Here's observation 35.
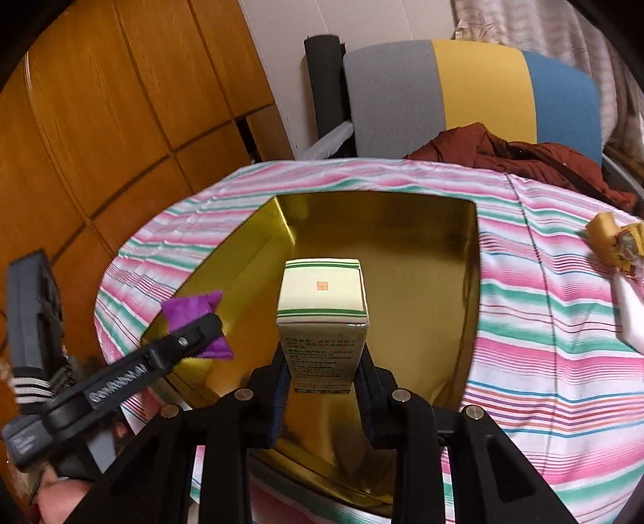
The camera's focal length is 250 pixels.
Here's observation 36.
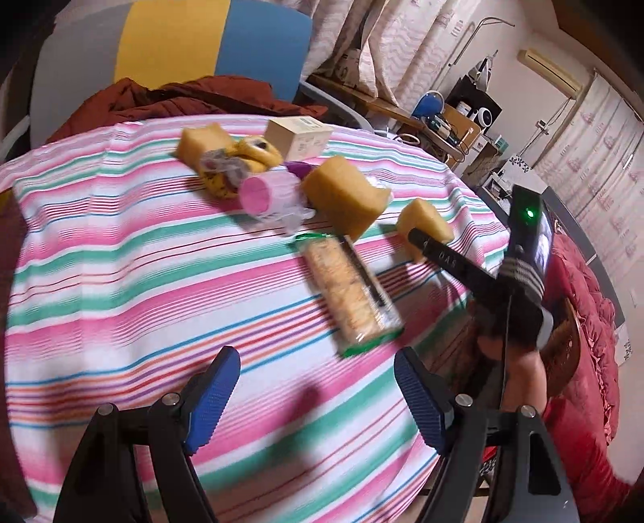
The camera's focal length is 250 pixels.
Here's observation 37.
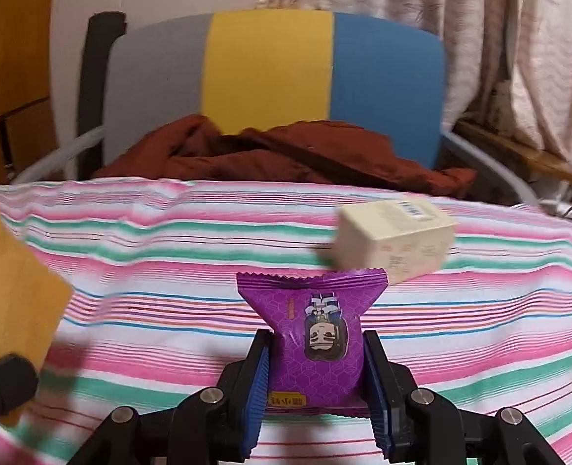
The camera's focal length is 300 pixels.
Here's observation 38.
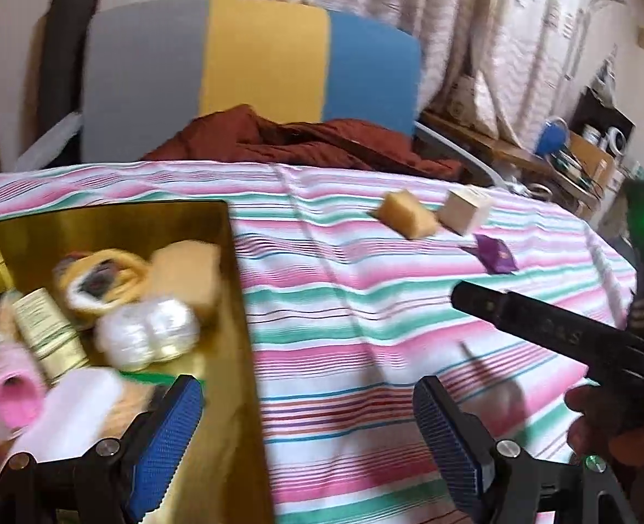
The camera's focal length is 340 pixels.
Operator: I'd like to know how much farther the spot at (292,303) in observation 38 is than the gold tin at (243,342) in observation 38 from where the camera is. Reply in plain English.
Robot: Around 3.5 inches deeper.
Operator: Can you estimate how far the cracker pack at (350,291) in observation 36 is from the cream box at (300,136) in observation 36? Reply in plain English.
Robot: The distance is about 8.5 inches.
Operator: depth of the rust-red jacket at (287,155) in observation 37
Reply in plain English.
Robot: I'd say 19.4 inches.
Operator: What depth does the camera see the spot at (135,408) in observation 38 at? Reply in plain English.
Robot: Around 5.8 inches.
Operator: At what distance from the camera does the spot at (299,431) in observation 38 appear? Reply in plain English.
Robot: It's about 7.3 inches away.
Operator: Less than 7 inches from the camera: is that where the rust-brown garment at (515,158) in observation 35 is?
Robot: no
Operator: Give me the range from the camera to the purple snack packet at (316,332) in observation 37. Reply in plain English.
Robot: 3.9 inches or so.
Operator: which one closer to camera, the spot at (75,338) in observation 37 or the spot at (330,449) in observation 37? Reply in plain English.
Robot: The spot at (330,449) in observation 37.
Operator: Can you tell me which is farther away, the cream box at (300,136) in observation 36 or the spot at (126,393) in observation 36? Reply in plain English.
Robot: The cream box at (300,136) in observation 36 sits farther back.
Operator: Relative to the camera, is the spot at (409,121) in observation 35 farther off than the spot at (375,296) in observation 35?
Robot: yes
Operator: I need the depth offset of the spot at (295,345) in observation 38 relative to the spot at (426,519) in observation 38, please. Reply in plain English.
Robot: Depth difference is 3.6 inches.
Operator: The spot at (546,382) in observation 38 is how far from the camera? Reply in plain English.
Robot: About 9.9 inches.
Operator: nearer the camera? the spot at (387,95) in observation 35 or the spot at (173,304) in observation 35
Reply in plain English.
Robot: The closer one is the spot at (173,304) in observation 35.
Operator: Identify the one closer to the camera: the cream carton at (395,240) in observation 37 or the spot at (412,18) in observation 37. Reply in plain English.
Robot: That would be the cream carton at (395,240) in observation 37.
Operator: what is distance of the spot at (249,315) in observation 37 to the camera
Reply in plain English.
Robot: Roughly 7.8 inches from the viewpoint.
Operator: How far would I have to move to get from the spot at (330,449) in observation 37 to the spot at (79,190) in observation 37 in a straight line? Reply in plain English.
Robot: Around 17.7 inches.
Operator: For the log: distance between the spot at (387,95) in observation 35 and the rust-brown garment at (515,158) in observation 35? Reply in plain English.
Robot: I'd say 22.1 inches.
